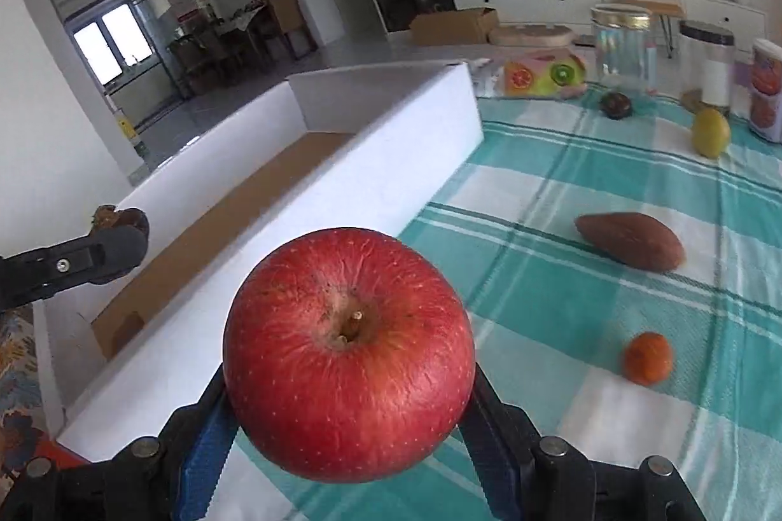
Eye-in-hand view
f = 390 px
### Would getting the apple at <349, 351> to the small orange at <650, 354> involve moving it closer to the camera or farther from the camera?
Farther

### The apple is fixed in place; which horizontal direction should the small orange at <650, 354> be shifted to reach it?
Left

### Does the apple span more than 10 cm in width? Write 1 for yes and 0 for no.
0

